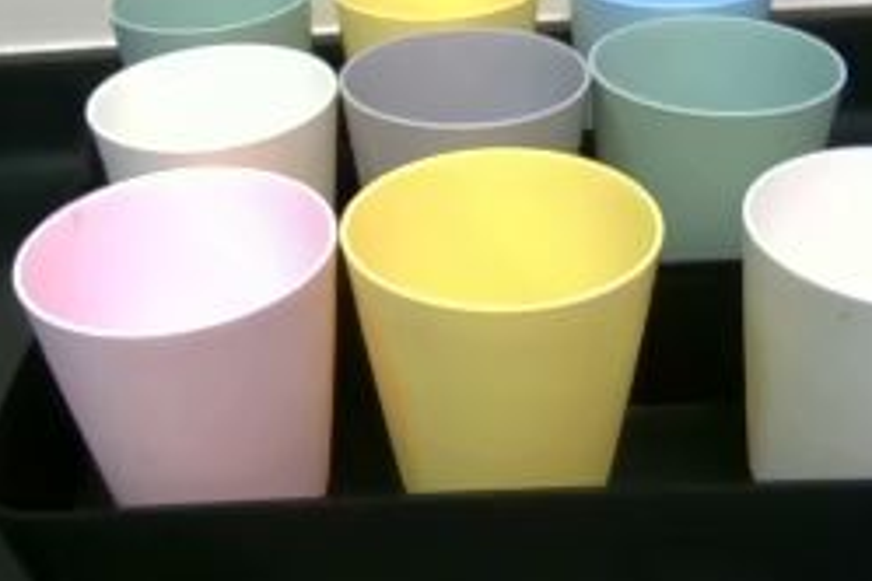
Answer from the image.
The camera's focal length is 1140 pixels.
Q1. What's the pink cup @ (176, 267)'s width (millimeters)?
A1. around 69 mm

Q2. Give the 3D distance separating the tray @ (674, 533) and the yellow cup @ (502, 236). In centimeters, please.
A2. around 9.2 cm

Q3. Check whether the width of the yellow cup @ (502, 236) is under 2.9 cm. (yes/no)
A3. no

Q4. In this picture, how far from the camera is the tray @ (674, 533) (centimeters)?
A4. around 28.0 cm

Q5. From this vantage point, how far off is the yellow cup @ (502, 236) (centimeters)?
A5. around 31.7 cm

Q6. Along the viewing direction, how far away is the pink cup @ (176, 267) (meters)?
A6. around 0.313 m

